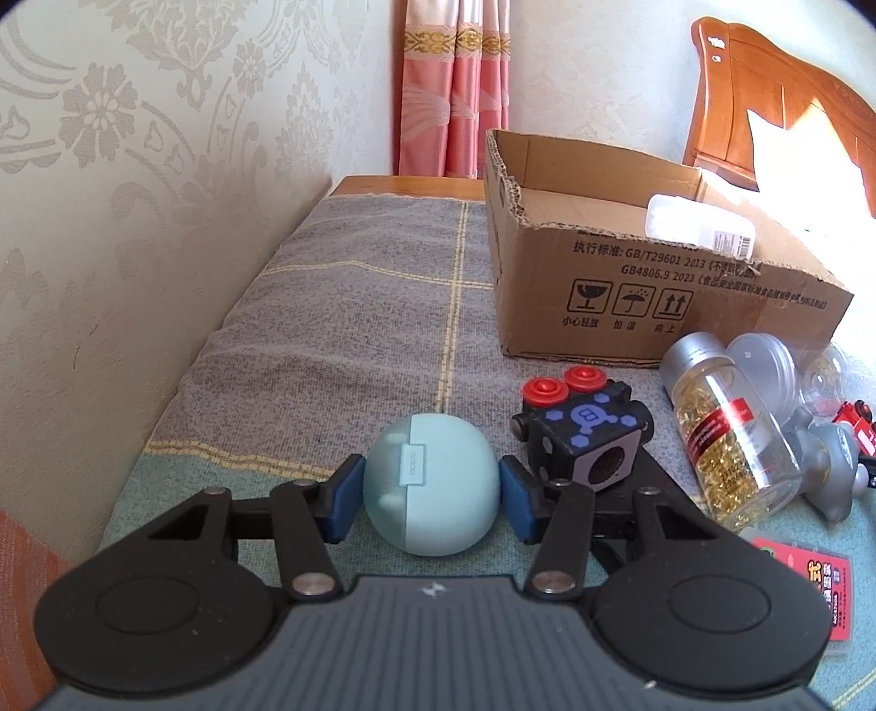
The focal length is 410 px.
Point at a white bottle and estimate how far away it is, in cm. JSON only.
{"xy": [701, 227], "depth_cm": 24.7}
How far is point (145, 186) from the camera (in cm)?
14.4
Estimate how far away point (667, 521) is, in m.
0.080
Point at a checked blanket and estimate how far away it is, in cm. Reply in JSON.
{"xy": [350, 327], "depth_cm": 22.0}
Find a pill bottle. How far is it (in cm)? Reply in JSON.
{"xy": [727, 431], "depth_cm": 13.7}
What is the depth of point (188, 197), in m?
0.182
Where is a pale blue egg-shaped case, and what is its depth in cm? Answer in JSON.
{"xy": [432, 484], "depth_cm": 12.6}
